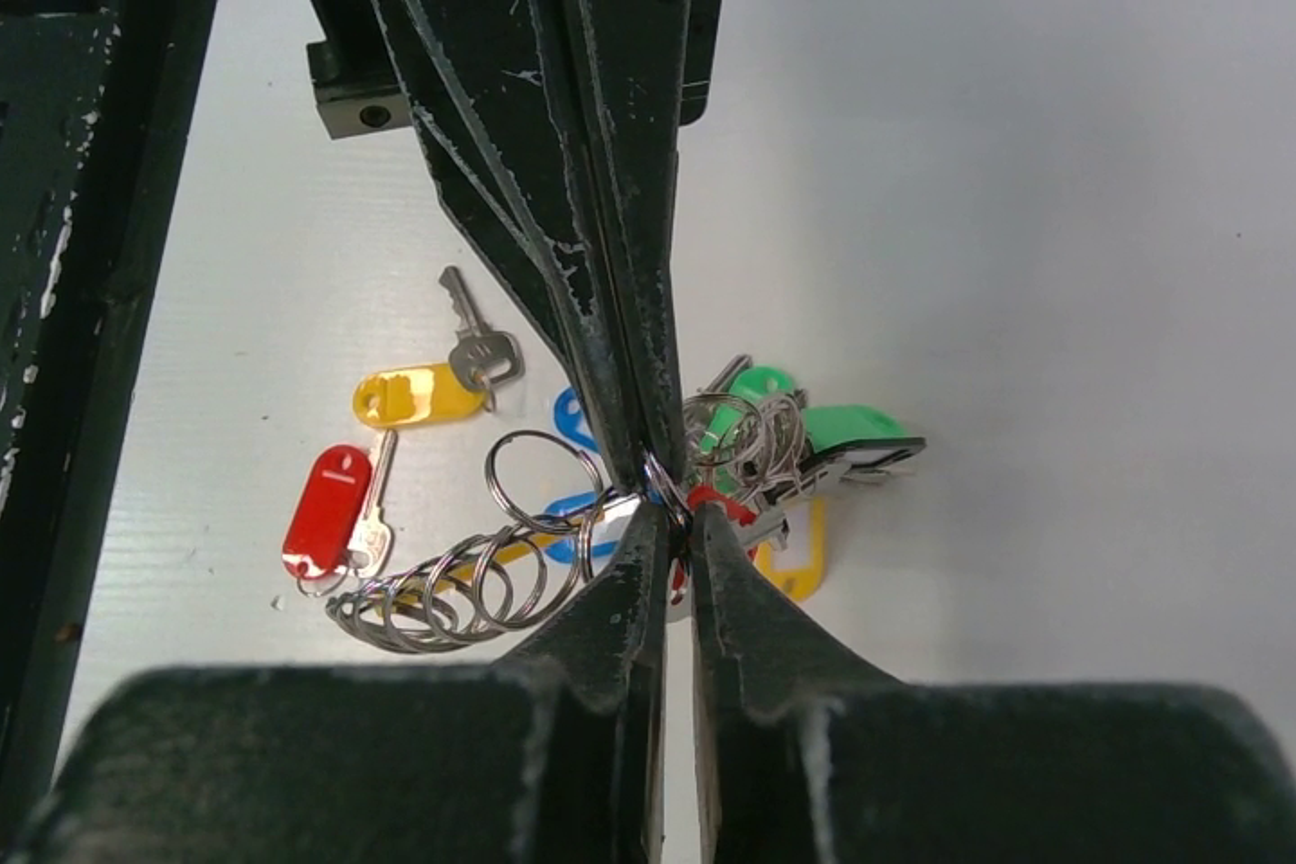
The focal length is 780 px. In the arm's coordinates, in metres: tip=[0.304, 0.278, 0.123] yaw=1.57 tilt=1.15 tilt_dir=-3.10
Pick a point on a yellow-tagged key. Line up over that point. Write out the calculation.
Yellow-tagged key: at (416, 395)
Going straight down, the gripper lands at: (714, 570)
Gap right in the image ≈ -0.107 m
Gap up in the image ≈ 0.063 m
Image right, in the arm's axes = (cos(yaw), sin(yaw)) = (cos(1.57), sin(1.57)) = (0.001, 1.000)
Image up, in the arm's axes = (-sin(yaw), cos(yaw)) = (-1.000, 0.001)
Move = gap right × image right + gap up × image up = -0.107 × (0.001, 1.000) + 0.063 × (-1.000, 0.001) = (-0.063, -0.107) m
New position = tip + move = (0.304, 0.278) + (-0.063, -0.107) = (0.241, 0.171) m
Distance to move = √((-0.063)² + (-0.107)²) = 0.124 m
Lined up already (within 0.02 m)? 0.124 ≥ 0.02, so no
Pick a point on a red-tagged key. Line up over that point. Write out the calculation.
Red-tagged key: at (332, 499)
Going straight down, the gripper lands at: (714, 570)
Gap right in the image ≈ -0.134 m
Gap up in the image ≈ 0.025 m
Image right, in the arm's axes = (cos(yaw), sin(yaw)) = (cos(1.57), sin(1.57)) = (0.001, 1.000)
Image up, in the arm's axes = (-sin(yaw), cos(yaw)) = (-1.000, 0.001)
Move = gap right × image right + gap up × image up = -0.134 × (0.001, 1.000) + 0.025 × (-1.000, 0.001) = (-0.025, -0.134) m
New position = tip + move = (0.304, 0.278) + (-0.025, -0.134) = (0.279, 0.144) m
Distance to move = √((-0.025)² + (-0.134)²) = 0.136 m
Lined up already (within 0.02 m)? 0.136 ≥ 0.02, so no
